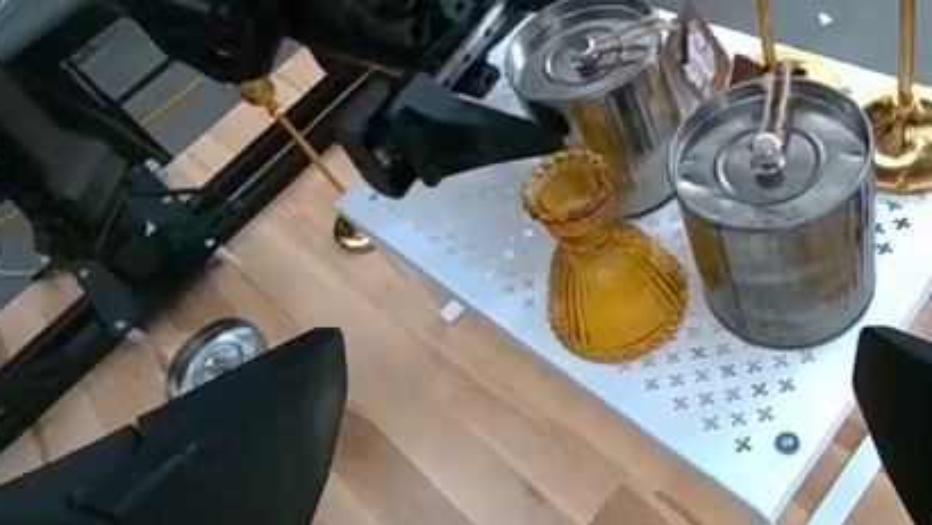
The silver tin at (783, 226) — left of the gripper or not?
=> No.
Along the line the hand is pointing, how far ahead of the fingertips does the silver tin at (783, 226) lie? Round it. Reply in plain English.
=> Approx. 6 in.
